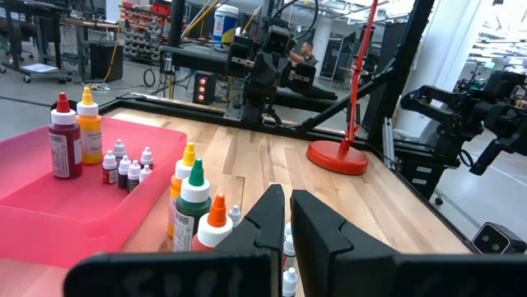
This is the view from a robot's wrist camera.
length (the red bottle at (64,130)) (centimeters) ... 12.3
